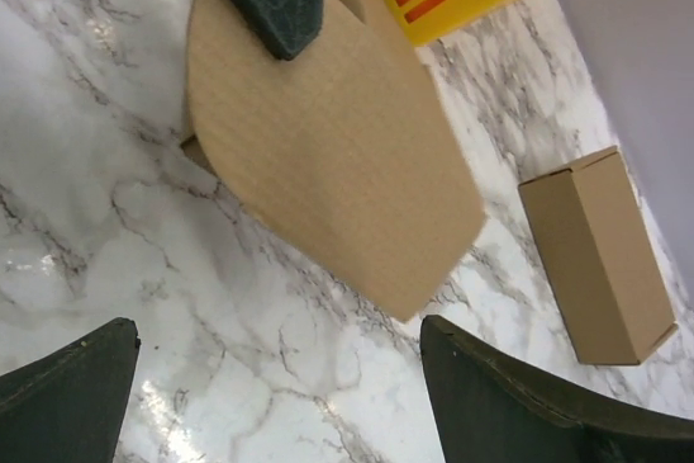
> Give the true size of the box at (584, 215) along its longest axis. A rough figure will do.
about 18cm
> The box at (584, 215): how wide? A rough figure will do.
about 10cm
